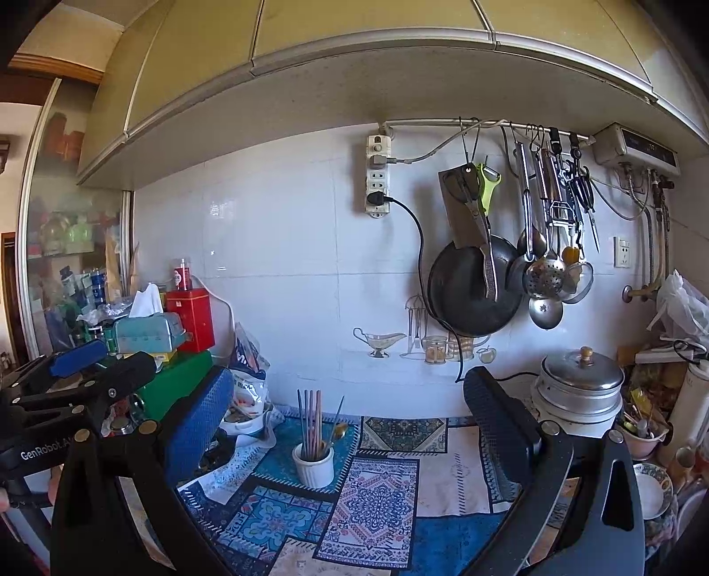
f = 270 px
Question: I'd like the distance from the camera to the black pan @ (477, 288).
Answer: 53.1 centimetres

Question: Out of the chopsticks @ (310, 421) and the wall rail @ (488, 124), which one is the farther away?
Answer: the chopsticks

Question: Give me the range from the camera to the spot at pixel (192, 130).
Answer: 50.5 centimetres

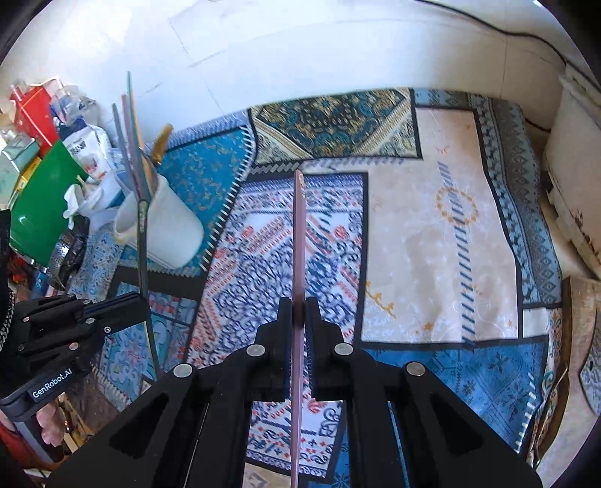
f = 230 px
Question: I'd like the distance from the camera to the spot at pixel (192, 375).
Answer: 6.2 centimetres

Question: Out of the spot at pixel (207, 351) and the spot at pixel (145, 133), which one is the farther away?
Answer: the spot at pixel (145, 133)

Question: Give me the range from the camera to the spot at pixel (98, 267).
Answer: 33.0 centimetres

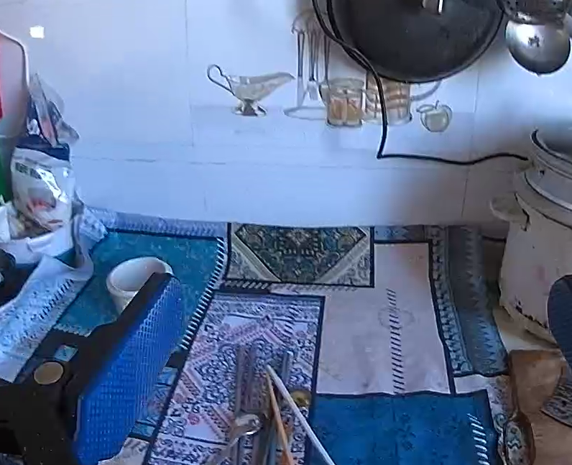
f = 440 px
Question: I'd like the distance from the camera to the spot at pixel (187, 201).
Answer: 76.8 centimetres

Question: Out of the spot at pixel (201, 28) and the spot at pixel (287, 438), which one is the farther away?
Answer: the spot at pixel (201, 28)

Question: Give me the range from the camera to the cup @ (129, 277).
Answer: 61.1 centimetres

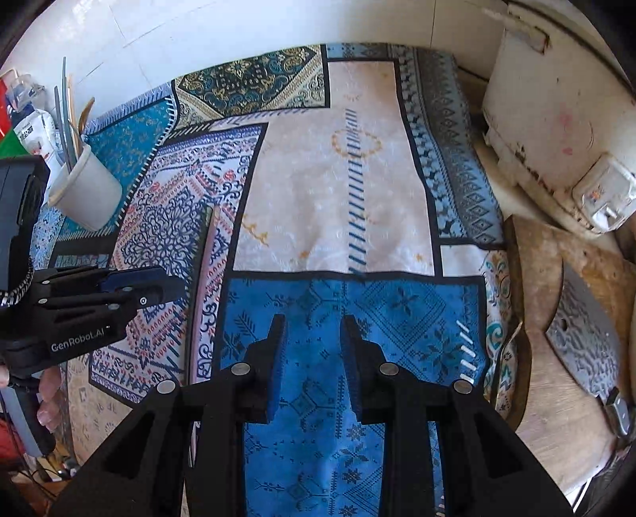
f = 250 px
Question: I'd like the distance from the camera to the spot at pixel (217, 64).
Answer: 25.5 centimetres

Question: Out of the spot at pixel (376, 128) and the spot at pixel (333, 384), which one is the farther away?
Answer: the spot at pixel (376, 128)

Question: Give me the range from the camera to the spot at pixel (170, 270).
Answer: 20.2 centimetres

